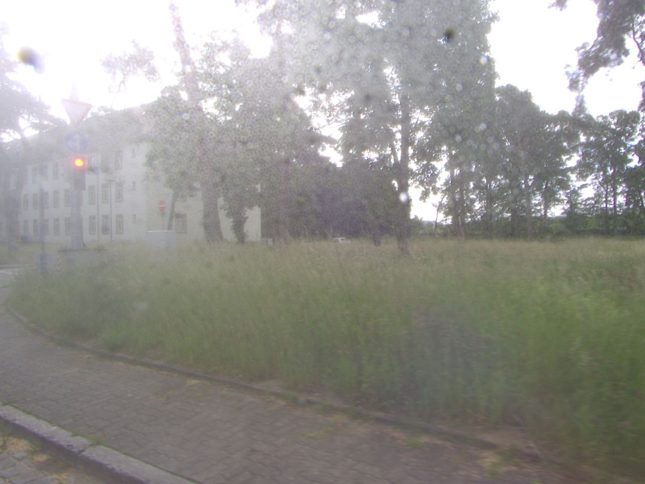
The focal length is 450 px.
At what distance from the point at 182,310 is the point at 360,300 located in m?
2.51

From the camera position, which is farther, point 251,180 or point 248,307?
point 251,180

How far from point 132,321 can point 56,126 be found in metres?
28.5

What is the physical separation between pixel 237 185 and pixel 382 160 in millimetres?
10496

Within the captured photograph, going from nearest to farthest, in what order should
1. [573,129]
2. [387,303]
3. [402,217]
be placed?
[387,303] → [573,129] → [402,217]

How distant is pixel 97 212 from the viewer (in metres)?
57.2

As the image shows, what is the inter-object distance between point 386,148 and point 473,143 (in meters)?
5.16

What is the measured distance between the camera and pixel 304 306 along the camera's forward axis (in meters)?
4.99

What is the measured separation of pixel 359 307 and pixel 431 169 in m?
16.5

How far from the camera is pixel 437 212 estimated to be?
165 ft

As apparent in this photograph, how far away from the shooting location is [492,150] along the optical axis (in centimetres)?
4648

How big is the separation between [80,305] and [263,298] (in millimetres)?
3678

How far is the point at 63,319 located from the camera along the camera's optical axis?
6767 millimetres

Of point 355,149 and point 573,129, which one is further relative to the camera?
point 355,149

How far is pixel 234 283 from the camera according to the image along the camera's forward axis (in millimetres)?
5974

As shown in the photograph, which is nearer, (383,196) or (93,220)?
(383,196)

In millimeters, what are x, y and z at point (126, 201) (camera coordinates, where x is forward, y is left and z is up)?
(53355, 21824, 4377)

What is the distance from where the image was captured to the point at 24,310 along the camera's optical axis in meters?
8.85

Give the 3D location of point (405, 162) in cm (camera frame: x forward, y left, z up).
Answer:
(2009, -377, 344)

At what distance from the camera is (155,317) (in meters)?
6.36

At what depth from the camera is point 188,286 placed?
6.71 m

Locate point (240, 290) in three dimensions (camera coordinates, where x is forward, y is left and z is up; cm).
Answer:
(546, 94, -55)

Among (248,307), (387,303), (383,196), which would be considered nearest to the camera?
(387,303)
